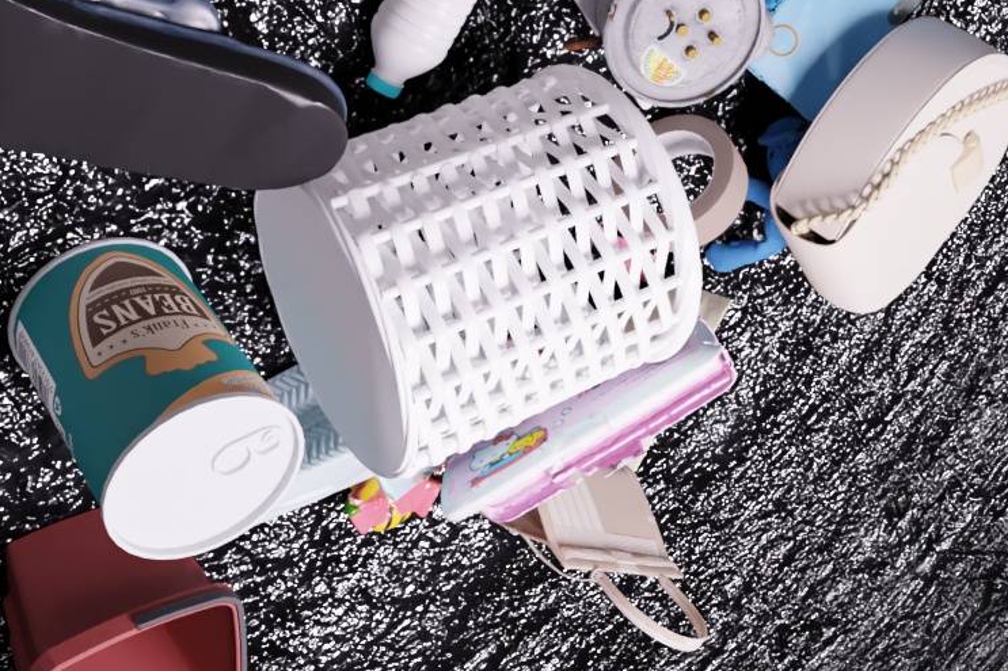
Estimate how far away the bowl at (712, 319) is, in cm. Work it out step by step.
Endpoints: (721, 295), (635, 470)
Actual size ≈ 14.9 cm
Apparent size = √((721 - 635)² + (470 - 295)²) = 195 px
Focal length ≈ 1240 px
Depth = focal length · actual size / apparent size = 1240 · 14.9 / 195 = 94.7 cm
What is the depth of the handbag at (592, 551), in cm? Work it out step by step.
Endpoints: (585, 476), (684, 652)
Actual size ≈ 16.1 cm
Apparent size = √((684 - 585)² + (652 - 476)²) = 202 px
Depth = focal length · actual size / apparent size = 1240 · 16.1 / 202 = 98.8 cm
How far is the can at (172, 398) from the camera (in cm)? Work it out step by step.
Endpoints: (83, 244), (237, 537)
Actual size ≈ 17.2 cm
Apparent size = √((237 - 83)² + (537 - 244)²) = 331 px
Depth = focal length · actual size / apparent size = 1240 · 17.2 / 331 = 64.4 cm
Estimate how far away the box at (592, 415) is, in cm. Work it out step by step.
Endpoints: (442, 513), (728, 355)
Actual size ≈ 21.2 cm
Apparent size = √((728 - 442)² + (513 - 355)²) = 327 px
Depth = focal length · actual size / apparent size = 1240 · 21.2 / 327 = 80.4 cm
